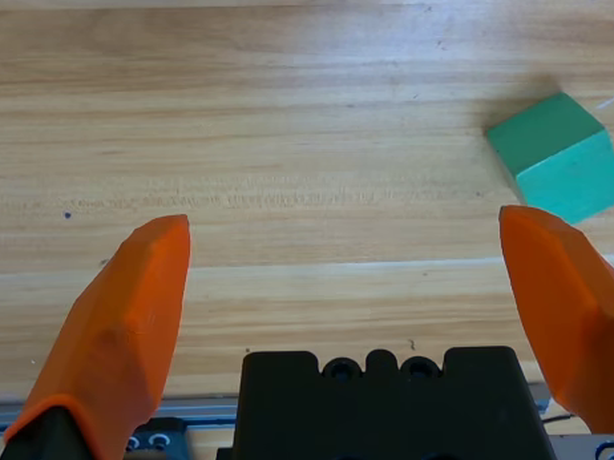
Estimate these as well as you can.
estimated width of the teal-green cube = 41 millimetres
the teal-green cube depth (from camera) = 215 millimetres
